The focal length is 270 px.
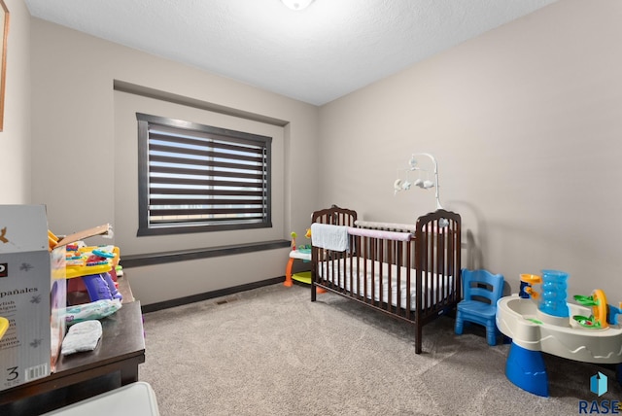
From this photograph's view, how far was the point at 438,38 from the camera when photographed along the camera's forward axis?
2.20 metres

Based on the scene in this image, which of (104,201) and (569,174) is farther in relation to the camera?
(104,201)

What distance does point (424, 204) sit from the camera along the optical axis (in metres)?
2.56

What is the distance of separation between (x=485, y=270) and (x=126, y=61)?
3521 millimetres

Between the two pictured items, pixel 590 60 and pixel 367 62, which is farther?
pixel 367 62

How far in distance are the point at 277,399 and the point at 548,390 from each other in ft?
4.82

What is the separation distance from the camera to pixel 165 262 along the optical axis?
258 centimetres

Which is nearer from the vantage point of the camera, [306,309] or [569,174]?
[569,174]

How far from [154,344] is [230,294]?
1.09 m

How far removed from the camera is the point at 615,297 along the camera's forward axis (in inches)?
64.2

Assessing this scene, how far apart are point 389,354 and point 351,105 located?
2683 mm

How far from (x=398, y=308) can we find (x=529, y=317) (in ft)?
2.52

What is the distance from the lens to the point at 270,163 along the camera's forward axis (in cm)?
348

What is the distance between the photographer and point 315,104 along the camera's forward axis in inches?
145

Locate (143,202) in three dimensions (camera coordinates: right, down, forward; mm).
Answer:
(-1625, -52, 2594)

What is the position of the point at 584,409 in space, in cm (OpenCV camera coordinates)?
(135, 100, 132)

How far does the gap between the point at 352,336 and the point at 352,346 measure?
5.4 inches

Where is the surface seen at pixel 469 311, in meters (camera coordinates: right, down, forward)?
(1.19, 0.78, 2.01)

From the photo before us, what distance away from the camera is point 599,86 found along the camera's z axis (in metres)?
1.67

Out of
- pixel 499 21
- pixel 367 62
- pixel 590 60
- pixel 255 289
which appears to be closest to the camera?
pixel 590 60

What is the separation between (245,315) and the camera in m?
2.43

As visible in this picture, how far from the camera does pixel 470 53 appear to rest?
2.23 metres

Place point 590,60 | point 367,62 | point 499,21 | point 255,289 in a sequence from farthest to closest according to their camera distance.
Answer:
point 255,289
point 367,62
point 499,21
point 590,60
